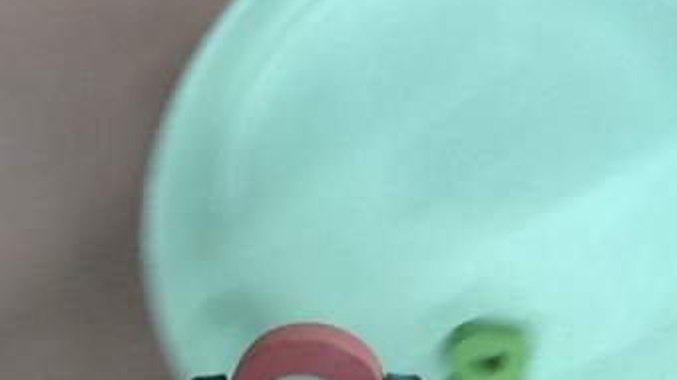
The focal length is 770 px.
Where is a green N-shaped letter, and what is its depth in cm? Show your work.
Position in the image: (484, 351)
Edges: (451, 371), (524, 371)
Size in pixels = 524 - 451 = 73 px
Physical size ≈ 2.3 cm
Distance from the camera = focal length * physical size / size in pixels = 770 * 2.3 / 73 = 24.3 cm
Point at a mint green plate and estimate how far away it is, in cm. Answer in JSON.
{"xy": [542, 94], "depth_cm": 21.8}
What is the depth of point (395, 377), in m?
0.15
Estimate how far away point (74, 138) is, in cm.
21.9
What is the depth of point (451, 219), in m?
0.23
